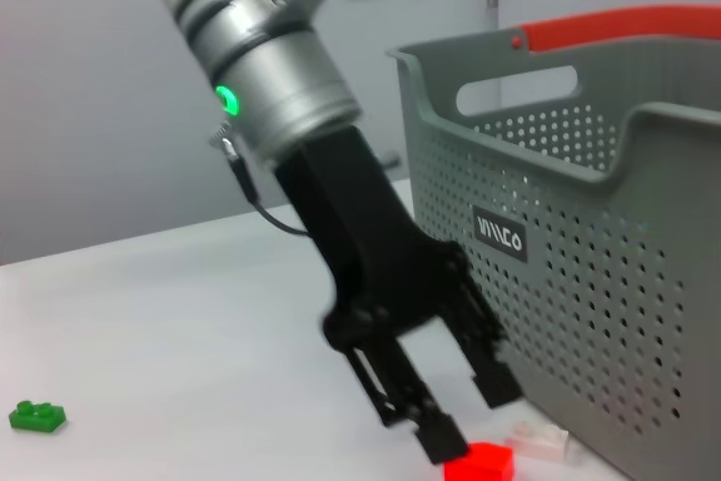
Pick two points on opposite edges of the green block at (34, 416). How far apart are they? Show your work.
Actual span ≈ 3.6 cm
Edge pixels: (9, 415), (65, 419)
Span in pixels = √((65 − 9)² + (419 − 415)²) = 56 px
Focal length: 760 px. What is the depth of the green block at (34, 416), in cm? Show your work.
Distance from the camera = focal length × actual span ÷ span in pixels = 760 × 3.6 ÷ 56 = 48.9 cm
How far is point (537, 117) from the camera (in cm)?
63.1
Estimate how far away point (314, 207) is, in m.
0.356
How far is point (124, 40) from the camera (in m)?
0.893
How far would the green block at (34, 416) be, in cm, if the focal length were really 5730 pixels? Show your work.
Distance from the camera = focal length × actual span ÷ span in pixels = 5730 × 3.6 ÷ 56 = 368.4 cm
